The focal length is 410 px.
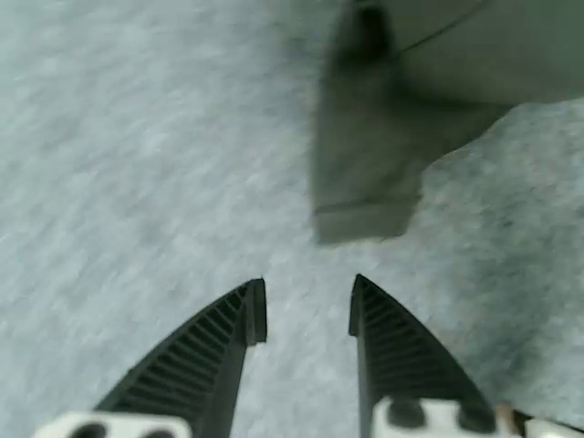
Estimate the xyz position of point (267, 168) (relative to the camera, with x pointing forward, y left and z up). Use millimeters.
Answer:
(202, 8, 23)

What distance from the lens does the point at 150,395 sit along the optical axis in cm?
8.2

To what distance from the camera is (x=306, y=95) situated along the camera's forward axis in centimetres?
19.0

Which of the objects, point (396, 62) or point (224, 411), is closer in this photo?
point (224, 411)

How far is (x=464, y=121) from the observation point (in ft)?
0.627

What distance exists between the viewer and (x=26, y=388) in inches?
10.34

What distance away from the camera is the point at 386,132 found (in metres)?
0.193

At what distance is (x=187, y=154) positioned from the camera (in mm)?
202

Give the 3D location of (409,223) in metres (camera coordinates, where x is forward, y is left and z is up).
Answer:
(0.204, -0.061, -0.004)

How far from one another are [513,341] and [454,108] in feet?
0.439

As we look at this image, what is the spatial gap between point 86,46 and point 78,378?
0.194 meters

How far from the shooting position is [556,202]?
206 mm

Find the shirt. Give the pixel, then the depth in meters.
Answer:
(365, 188), 0.199 meters

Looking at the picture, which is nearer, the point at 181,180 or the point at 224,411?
the point at 224,411

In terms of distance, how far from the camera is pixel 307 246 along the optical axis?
215 millimetres

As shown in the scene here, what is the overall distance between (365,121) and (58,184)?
15.6 centimetres

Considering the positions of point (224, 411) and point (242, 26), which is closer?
point (224, 411)

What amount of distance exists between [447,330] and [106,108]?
0.211 meters
